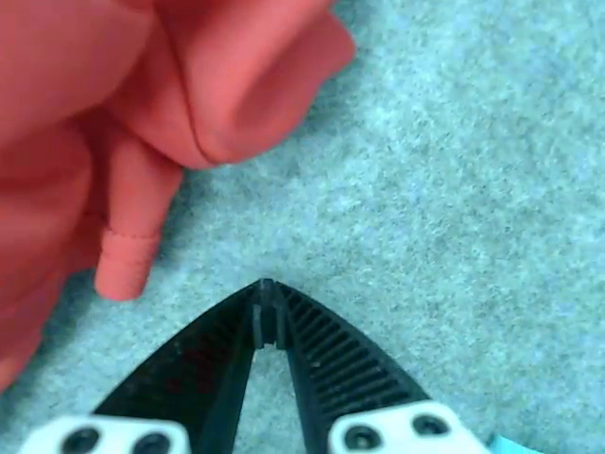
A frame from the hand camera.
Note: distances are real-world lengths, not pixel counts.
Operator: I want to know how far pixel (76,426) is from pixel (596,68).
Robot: 16.4 cm.
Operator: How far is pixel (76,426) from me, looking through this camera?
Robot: 7.3 cm.
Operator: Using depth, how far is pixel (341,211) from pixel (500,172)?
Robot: 5.2 cm.
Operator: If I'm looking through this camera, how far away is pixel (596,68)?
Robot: 13.1 cm.
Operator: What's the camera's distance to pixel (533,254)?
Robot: 14.1 cm.
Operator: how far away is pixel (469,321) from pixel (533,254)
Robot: 3.0 cm.
